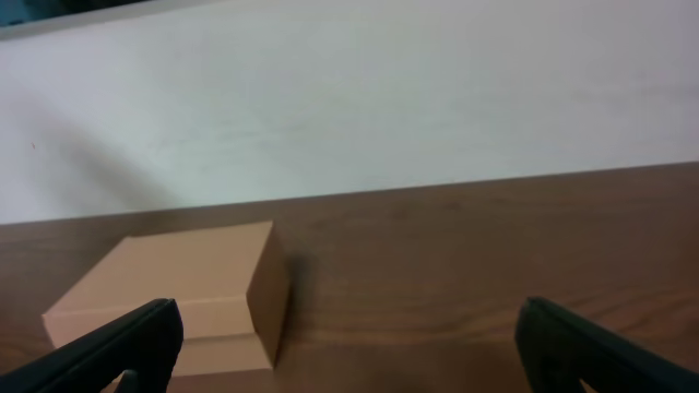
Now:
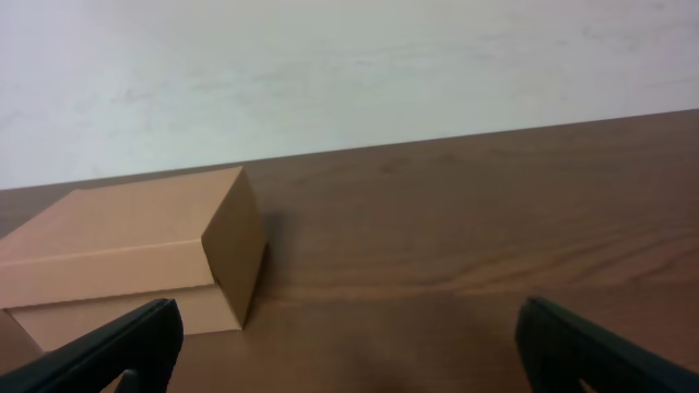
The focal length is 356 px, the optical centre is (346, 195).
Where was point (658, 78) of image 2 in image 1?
[646, 133]
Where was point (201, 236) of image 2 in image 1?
[245, 293]
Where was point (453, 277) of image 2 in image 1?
[458, 326]
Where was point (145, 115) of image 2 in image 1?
[177, 158]
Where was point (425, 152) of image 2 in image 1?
[433, 197]
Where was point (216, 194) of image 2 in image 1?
[253, 250]
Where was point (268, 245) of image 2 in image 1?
[292, 287]
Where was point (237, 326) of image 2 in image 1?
[269, 366]
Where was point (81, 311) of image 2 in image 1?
hidden
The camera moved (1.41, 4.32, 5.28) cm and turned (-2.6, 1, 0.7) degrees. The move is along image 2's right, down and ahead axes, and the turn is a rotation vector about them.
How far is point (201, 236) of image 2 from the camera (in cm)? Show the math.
Same point in image 1: (245, 293)
Lens distortion: small
Corrected for the turn = (245, 293) rotated by (2.6, -1, -0.7) degrees = (241, 278)
Parallax in y = 278 - 236 = 42 px
Pixels from centre = 278 - 195 = 83 px
Depth = (focal length * move down - pixels from centre * move ahead) / parallax = (356 * 4.32 - 83 * 5.28) / 42 = (1537.92 - 438.24) / 42 = 1099.68 / 42 = 26.2 cm
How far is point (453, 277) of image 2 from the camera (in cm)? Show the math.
Same point in image 1: (458, 326)
Lens distortion: small
Corrected for the turn = (458, 326) rotated by (2.6, -1, -0.7) degrees = (451, 306)
Parallax in y = 306 - 277 = 29 px
Pixels from centre = 306 - 195 = 111 px
Depth = (focal length * move down - pixels from centre * move ahead) / parallax = (356 * 4.32 - 111 * 5.28) / 29 = (1537.92 - 586.08) / 29 = 951.84 / 29 = 32.8 cm
